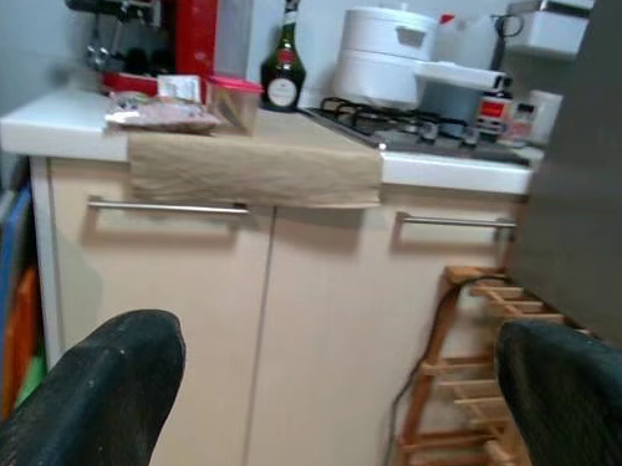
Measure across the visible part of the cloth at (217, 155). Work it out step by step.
True size ~ 32.8 cm
Endpoints: (128, 152), (380, 163)
Size in pixels = sqrt((380 - 128)**2 + (163 - 152)**2) = 252 px
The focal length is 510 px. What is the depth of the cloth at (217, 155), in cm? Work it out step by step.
Depth = focal length * true size / size in pixels = 510 * 32.8 / 252 = 66.4 cm
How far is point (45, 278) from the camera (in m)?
0.661
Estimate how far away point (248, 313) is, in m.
0.773
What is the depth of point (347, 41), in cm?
98.6
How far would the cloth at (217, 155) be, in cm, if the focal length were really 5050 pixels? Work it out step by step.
Depth = focal length * true size / size in pixels = 5050 * 32.8 / 252 = 657.3 cm
